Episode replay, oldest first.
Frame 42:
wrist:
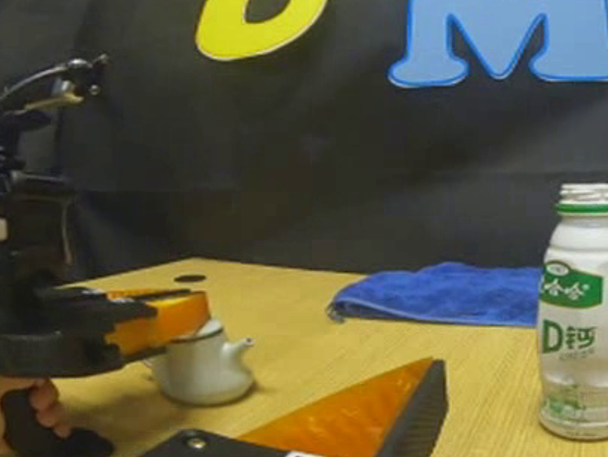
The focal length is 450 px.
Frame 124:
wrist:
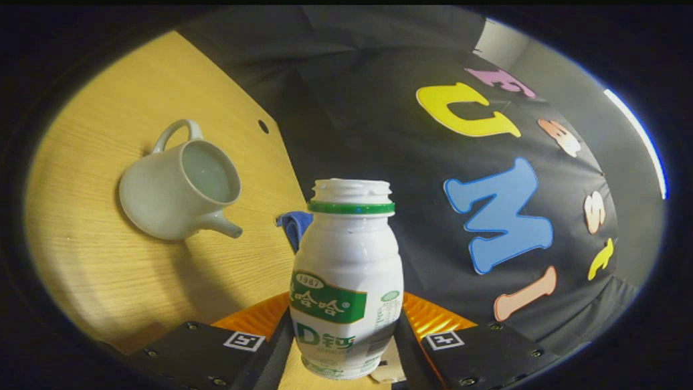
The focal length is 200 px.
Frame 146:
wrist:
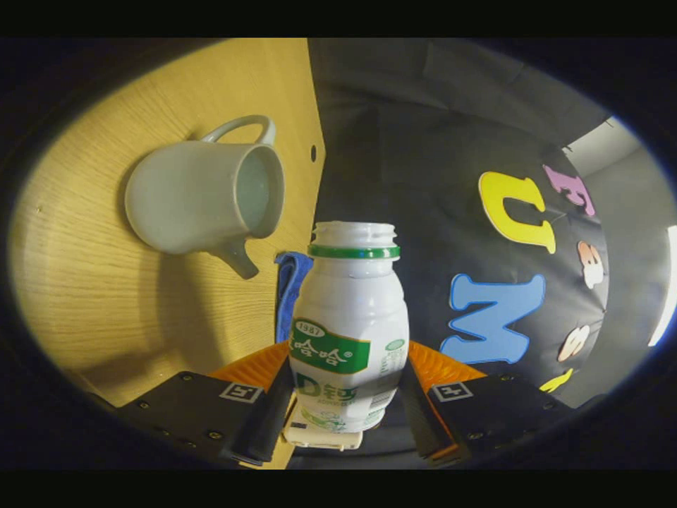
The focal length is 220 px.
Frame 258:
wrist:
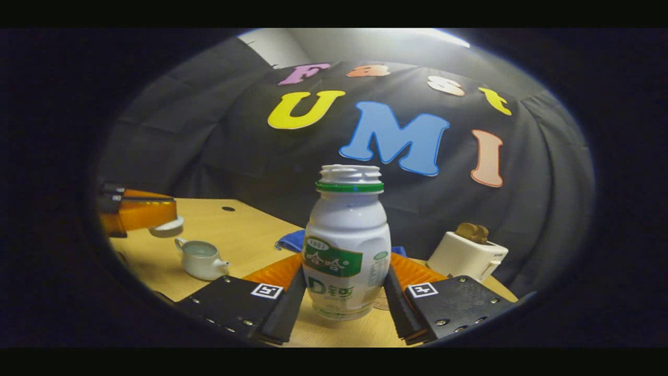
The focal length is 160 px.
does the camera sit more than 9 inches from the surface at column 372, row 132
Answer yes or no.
yes

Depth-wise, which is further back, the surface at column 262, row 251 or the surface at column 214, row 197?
surface at column 214, row 197

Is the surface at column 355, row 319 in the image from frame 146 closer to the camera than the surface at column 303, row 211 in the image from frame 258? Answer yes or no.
yes

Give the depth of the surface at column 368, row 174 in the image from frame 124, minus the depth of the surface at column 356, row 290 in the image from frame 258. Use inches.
18.5

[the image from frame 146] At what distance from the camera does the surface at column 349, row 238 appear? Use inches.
3.5

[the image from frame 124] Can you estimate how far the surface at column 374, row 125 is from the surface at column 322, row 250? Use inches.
22.6

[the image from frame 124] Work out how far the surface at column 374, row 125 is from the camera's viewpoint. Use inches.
22.9

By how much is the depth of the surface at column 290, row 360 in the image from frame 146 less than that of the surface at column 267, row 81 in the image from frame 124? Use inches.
15.6

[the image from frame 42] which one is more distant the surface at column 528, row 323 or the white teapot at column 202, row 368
surface at column 528, row 323

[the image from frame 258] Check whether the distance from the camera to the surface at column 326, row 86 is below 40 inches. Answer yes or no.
yes

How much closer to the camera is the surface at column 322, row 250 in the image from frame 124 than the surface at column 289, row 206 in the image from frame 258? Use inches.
20.9

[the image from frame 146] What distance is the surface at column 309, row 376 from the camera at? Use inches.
3.5

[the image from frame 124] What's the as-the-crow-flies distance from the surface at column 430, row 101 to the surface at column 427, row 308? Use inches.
26.9

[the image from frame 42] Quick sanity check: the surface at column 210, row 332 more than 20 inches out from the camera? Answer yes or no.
no

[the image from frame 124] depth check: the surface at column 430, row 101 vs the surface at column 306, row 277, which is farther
surface at column 430, row 101

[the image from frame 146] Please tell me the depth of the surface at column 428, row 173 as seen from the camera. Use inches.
22.2

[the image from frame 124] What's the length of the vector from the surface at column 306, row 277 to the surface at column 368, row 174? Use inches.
19.4

